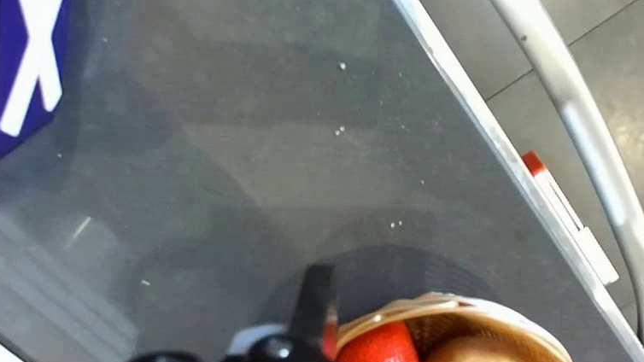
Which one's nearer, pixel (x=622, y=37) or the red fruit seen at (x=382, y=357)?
The red fruit seen at (x=382, y=357).
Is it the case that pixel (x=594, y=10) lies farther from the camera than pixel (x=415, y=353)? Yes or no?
Yes.
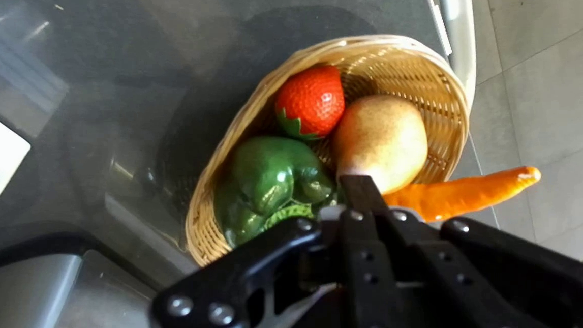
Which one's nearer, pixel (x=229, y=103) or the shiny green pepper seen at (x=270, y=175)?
The shiny green pepper seen at (x=270, y=175).
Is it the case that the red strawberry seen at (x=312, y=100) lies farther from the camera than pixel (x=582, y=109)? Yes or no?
No.
